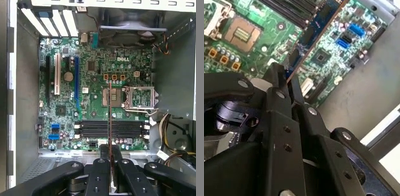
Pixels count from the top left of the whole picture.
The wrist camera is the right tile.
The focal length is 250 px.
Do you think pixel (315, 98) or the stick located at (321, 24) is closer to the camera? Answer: stick located at (321, 24)
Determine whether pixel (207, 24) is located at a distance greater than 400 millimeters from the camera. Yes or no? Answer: no
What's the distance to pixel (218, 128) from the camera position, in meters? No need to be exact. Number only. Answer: 0.10
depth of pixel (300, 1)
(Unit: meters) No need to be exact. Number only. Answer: 0.31
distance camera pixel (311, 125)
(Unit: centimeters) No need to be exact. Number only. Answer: 11
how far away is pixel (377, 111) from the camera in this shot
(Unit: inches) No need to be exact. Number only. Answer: 11
